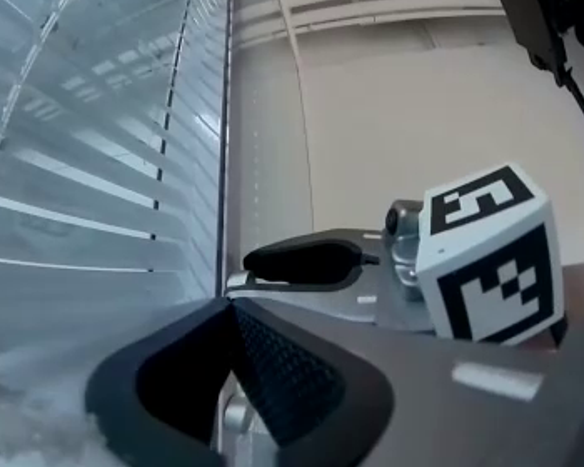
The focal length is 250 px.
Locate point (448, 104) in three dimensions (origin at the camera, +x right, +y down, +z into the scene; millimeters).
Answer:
(1155, -825, 1577)

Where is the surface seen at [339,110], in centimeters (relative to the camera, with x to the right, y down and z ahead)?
(36.1, -82.0, 162.8)

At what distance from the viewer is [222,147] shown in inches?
7.88

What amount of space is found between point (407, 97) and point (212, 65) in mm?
1835

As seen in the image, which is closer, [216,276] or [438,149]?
[216,276]

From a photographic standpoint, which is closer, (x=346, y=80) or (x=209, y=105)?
(x=209, y=105)

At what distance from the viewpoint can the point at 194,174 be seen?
20.0cm

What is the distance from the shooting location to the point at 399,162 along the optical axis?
1.56 meters

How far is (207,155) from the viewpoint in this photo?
0.20 m

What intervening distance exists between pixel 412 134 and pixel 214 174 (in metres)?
1.73

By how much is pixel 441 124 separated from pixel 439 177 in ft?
1.26

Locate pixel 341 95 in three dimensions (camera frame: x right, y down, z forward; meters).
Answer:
(0.393, -0.950, 1.646)

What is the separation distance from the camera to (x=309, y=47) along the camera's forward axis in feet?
5.69

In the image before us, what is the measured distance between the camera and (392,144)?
1.57m

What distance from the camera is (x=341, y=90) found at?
5.412 feet

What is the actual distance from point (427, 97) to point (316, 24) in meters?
0.95

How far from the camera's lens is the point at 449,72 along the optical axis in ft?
5.26

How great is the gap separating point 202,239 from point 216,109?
0.396 ft

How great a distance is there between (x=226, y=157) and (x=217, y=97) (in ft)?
0.22

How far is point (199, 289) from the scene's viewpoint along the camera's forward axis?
18.9 cm
